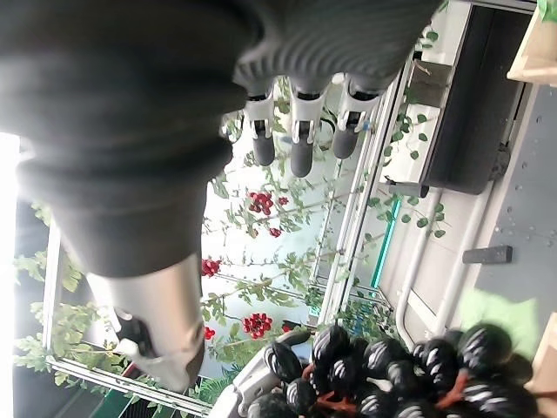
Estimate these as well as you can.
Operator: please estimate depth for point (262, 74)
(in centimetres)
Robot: Approx. 8.2 cm.
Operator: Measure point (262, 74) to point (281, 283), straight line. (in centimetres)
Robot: Approx. 96.2 cm.
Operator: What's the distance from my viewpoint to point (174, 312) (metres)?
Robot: Approx. 0.079 m.
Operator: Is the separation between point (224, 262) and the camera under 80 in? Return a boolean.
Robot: True
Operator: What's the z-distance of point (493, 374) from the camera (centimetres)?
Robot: Approx. 12.9 cm.
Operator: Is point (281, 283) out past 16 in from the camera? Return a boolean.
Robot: True
